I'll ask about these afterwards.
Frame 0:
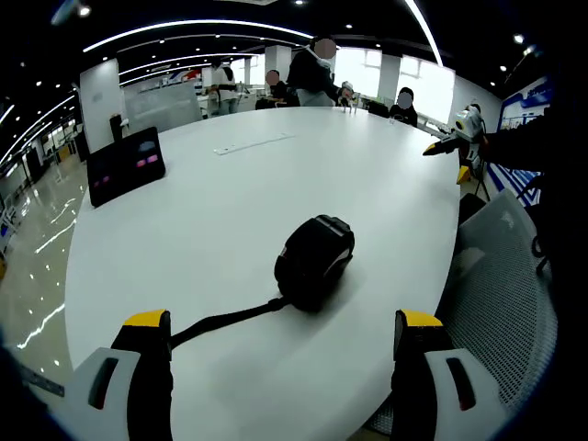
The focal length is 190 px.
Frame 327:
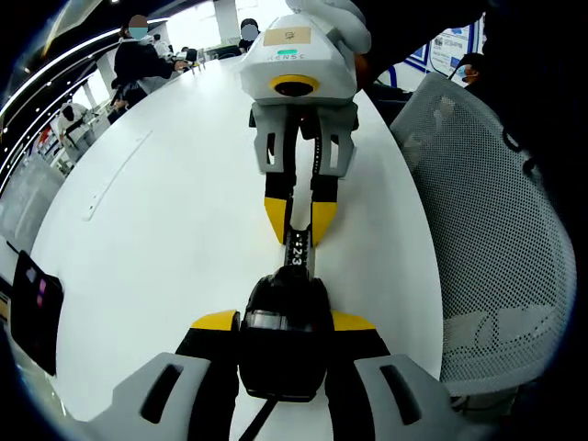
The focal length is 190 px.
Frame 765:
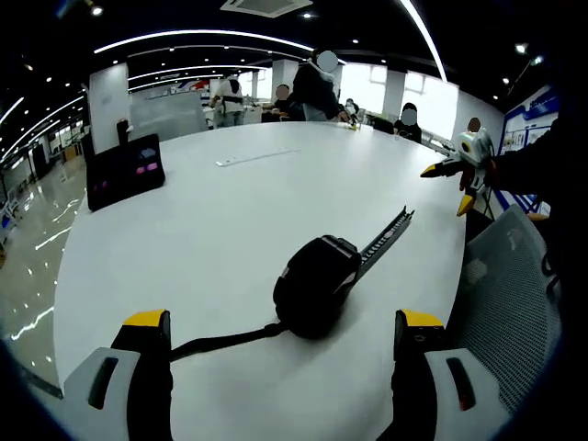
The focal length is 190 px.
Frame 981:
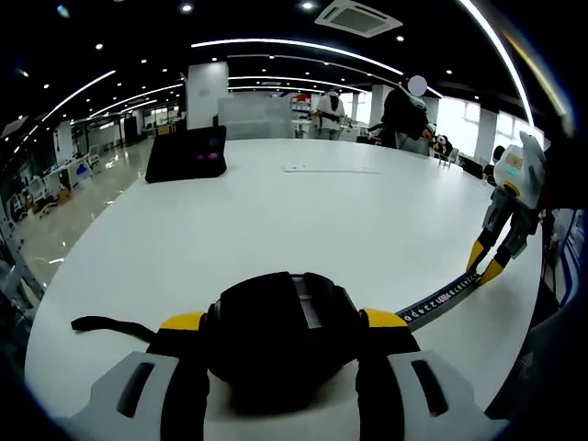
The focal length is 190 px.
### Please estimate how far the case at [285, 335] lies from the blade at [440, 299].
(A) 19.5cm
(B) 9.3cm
(A) 19.5cm

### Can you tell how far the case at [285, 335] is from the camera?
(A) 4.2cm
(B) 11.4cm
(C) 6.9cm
(C) 6.9cm

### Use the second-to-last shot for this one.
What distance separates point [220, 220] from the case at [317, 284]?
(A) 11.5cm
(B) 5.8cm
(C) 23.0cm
(C) 23.0cm

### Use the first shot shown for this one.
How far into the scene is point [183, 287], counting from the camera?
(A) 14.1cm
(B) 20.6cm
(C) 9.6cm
(B) 20.6cm

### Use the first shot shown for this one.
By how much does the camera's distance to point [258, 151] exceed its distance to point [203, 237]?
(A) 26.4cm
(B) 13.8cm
(A) 26.4cm

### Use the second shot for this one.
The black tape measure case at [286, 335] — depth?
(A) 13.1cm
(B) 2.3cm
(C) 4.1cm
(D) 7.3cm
(D) 7.3cm

